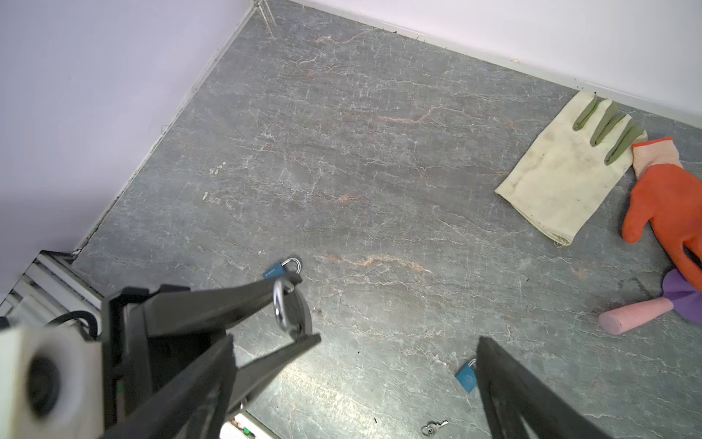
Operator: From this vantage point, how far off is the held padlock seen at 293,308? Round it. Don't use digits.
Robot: fifteen centimetres
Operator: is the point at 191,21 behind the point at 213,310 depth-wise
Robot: yep
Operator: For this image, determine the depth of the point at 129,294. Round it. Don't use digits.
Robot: fifteen centimetres
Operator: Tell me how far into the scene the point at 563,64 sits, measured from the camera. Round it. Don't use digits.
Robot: forty-six centimetres
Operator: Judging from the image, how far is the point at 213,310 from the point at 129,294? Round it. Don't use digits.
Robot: five centimetres
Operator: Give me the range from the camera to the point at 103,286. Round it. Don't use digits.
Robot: forty-five centimetres
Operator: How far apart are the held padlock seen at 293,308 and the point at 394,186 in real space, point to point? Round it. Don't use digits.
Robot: thirty-three centimetres
